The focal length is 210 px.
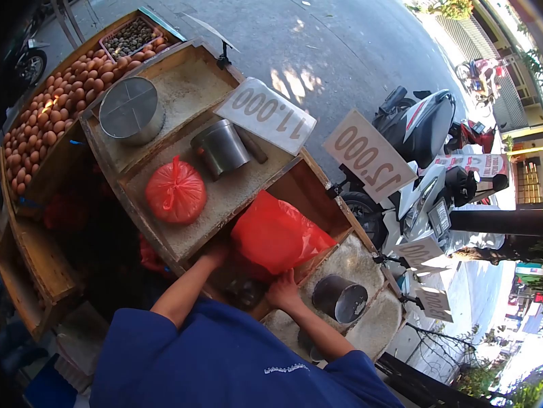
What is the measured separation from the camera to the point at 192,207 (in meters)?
0.536

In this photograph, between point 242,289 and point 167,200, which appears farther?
point 242,289

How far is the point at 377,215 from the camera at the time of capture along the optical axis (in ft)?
4.013

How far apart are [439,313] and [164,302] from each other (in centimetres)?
89.1

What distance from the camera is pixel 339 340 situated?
391 mm

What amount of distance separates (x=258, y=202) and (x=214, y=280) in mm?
441

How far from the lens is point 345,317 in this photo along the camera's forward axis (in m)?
0.542

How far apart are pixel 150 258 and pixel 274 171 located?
51.8 cm

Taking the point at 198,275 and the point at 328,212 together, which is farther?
the point at 328,212

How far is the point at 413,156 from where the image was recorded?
117.1 centimetres

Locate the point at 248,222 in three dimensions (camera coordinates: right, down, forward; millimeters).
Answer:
(-59, 48, 545)

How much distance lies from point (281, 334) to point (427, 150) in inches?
55.69

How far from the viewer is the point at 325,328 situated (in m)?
0.412

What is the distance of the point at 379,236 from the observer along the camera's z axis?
1.260m

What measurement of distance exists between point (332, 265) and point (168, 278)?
55.3 centimetres

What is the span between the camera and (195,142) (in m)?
0.555

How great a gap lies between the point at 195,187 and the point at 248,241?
0.208m

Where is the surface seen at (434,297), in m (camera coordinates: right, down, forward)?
(0.566, 0.322, 0.505)

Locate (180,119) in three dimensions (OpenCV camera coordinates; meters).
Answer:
(-0.309, -0.285, 0.618)

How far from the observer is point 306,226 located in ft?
1.687

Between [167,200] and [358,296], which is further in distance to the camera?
[358,296]

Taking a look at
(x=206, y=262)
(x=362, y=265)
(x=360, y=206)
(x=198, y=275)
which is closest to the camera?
(x=198, y=275)

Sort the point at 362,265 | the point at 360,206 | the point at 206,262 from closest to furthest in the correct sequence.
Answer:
1. the point at 206,262
2. the point at 362,265
3. the point at 360,206
